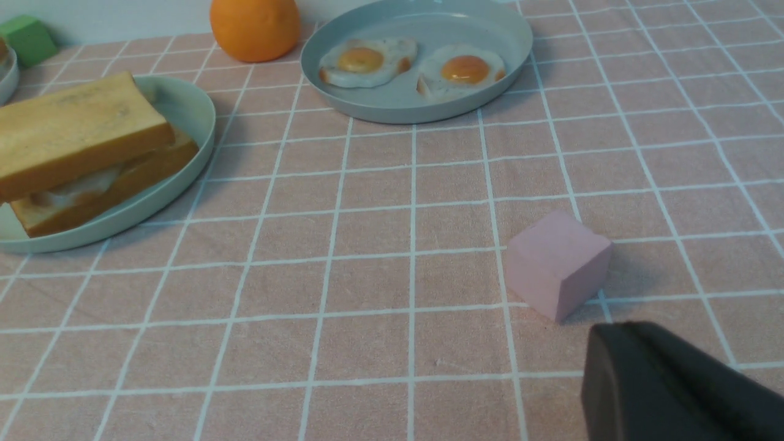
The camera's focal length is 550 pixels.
Estimate the true distance between the sandwich located at column 77, row 166 and the pink cube located at column 556, row 256. No need to be exact. Spell it out. -> Two hundred eighty-five millimetres.
In this picture, how far from the camera is the sandwich located at column 77, row 166? No need to be exact. Spell it out. -> Three hundred thirty-nine millimetres.
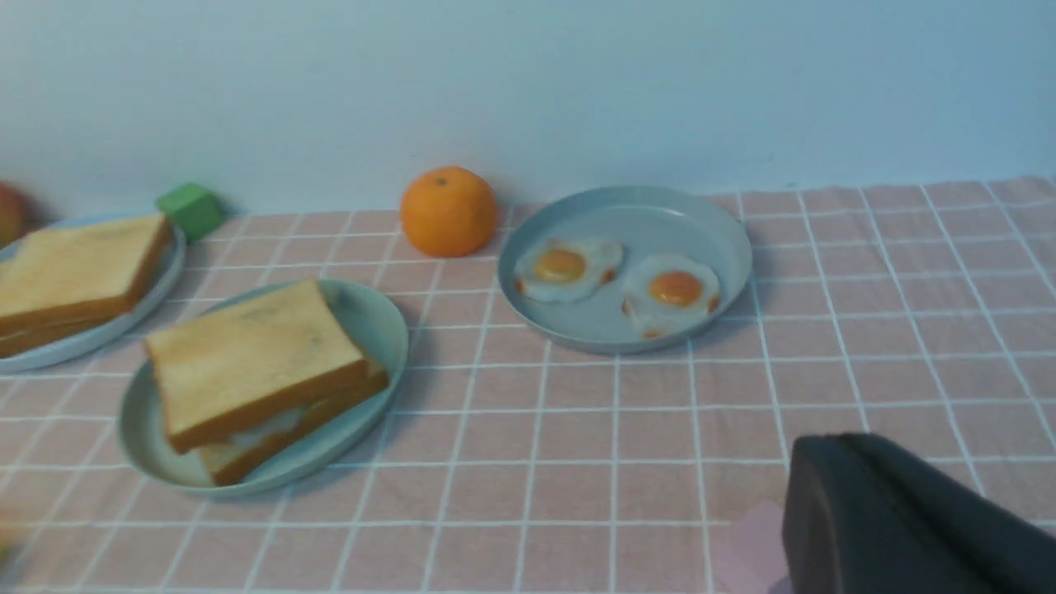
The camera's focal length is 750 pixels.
Estimate the true distance between the sandwich located at column 261, row 368 and the fried egg located at column 566, row 266. No need to be exact. Spell it out. -> Two hundred twenty-four millimetres.
In this picture, how far from the camera is the sandwich located at column 261, row 368? No need to be exact. Spell it out. -> Four hundred sixty millimetres.
